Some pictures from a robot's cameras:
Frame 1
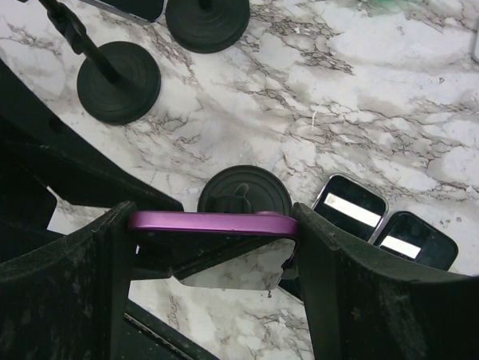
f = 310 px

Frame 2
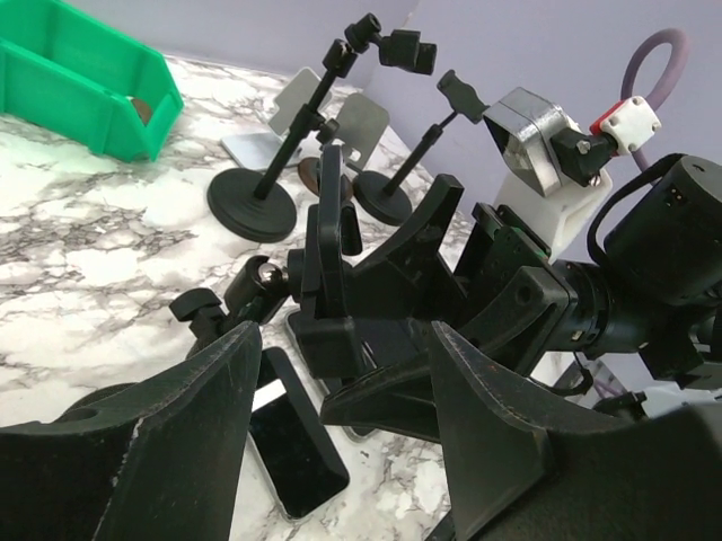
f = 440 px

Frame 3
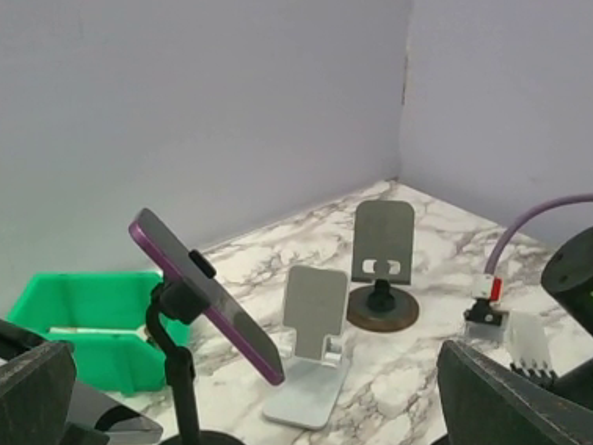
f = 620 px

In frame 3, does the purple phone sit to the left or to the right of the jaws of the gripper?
left
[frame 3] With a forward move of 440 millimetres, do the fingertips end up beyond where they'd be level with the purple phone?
yes
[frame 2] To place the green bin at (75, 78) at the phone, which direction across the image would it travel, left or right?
right
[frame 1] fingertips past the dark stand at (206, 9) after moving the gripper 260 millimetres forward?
no
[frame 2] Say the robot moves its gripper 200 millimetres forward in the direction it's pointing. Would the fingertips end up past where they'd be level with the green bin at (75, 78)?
no
